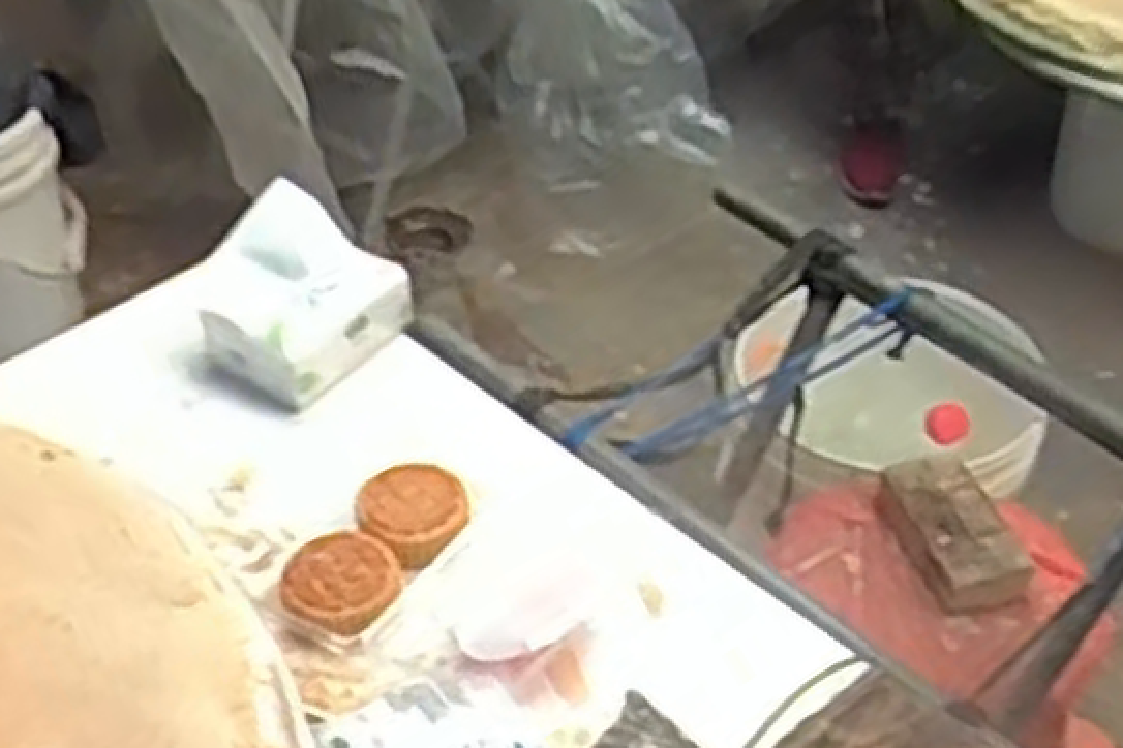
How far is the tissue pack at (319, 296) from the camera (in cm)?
104.3
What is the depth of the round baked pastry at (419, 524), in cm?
93.9
